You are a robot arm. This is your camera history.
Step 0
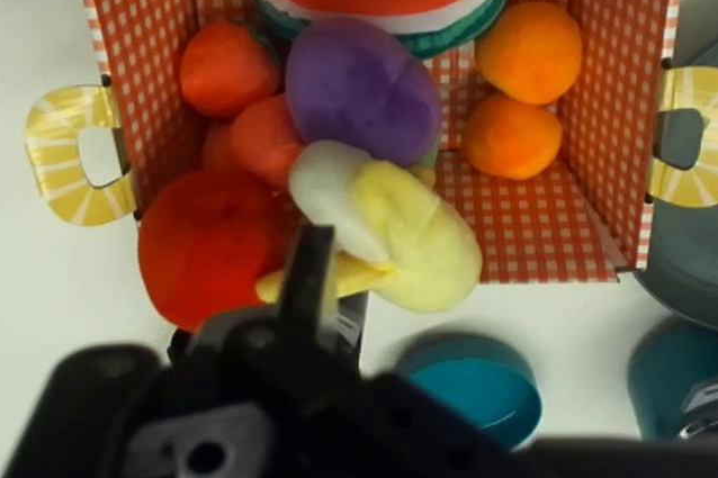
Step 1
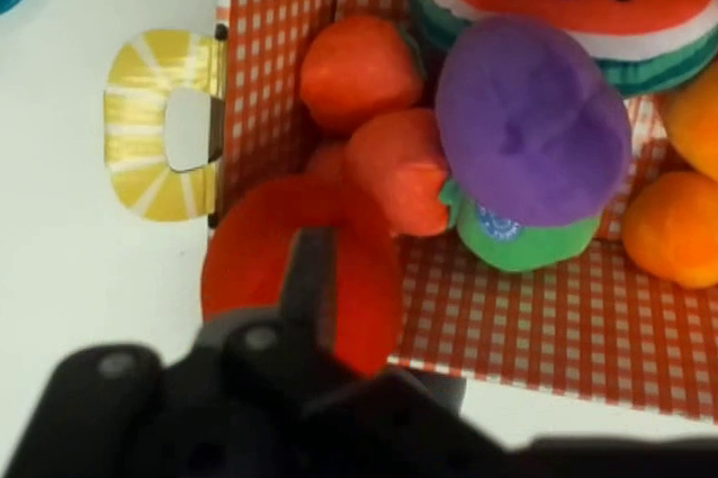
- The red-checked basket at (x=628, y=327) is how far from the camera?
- Close to 36.2 cm.
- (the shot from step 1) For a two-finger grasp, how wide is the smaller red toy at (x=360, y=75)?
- Somewhere near 5.0 cm.
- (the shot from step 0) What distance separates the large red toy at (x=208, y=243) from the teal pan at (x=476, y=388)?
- About 31.5 cm, straight-line.
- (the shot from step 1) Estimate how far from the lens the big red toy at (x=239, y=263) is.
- Maybe 28.7 cm.
